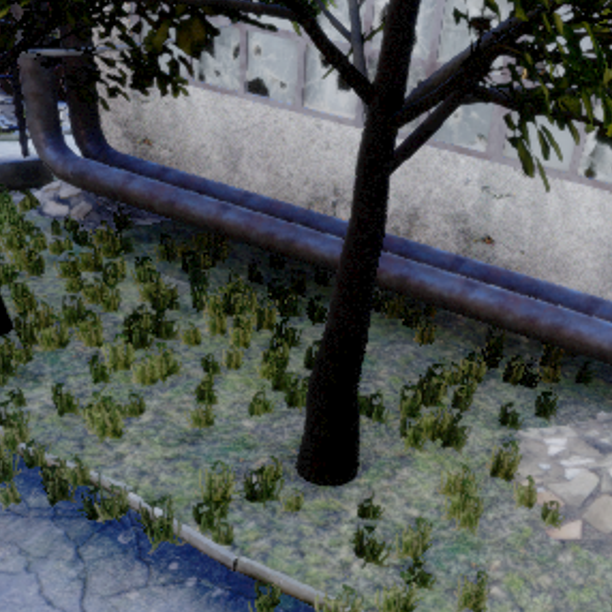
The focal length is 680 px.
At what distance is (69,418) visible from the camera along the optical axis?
28.6ft

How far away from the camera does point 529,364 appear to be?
10.2m

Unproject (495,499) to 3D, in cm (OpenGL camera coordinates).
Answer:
(224, -228, -760)

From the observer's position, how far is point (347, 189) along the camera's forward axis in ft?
45.2

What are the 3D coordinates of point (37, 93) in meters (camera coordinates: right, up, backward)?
(-4.79, 3.74, -14.69)

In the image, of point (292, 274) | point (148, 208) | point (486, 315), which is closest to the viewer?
point (486, 315)

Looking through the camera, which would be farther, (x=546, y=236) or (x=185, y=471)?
(x=546, y=236)

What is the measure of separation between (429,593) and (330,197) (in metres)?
9.24

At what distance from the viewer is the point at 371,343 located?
11.3m

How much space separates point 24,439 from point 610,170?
1003 centimetres

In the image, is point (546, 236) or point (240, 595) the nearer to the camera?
point (240, 595)

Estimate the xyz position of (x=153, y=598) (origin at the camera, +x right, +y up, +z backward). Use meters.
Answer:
(-1.36, -2.63, -6.06)

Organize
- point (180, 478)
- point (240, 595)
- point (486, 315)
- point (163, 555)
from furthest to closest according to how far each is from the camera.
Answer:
point (486, 315) > point (180, 478) > point (163, 555) > point (240, 595)

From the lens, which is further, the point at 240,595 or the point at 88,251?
the point at 88,251

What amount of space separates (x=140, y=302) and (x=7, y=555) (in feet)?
19.5

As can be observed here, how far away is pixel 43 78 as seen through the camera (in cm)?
1464

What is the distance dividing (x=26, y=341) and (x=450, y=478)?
6235 millimetres

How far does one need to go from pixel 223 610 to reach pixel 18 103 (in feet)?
45.4

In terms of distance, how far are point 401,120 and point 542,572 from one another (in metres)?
4.60

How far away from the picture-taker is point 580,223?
1131 centimetres

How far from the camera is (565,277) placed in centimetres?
1167

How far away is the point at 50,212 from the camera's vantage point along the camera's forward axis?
15741mm

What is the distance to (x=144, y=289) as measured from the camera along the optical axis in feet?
39.4
